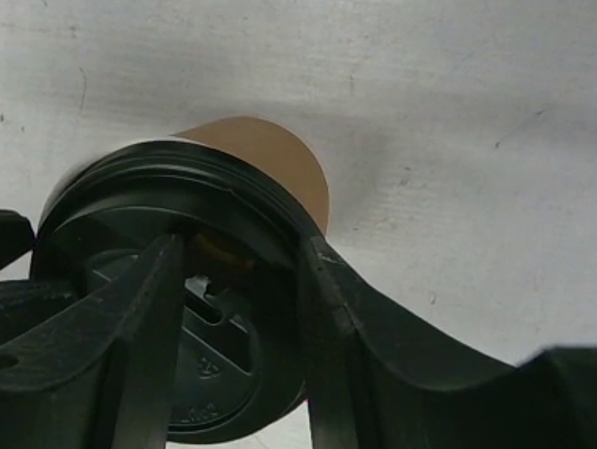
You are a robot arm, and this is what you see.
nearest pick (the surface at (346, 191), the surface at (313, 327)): the surface at (313, 327)
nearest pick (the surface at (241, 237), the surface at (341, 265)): the surface at (341, 265)
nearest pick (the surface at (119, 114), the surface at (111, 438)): the surface at (111, 438)
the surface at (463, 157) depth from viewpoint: 9.2 inches
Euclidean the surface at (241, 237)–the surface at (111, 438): 3.0 inches
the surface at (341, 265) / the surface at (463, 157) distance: 5.1 inches
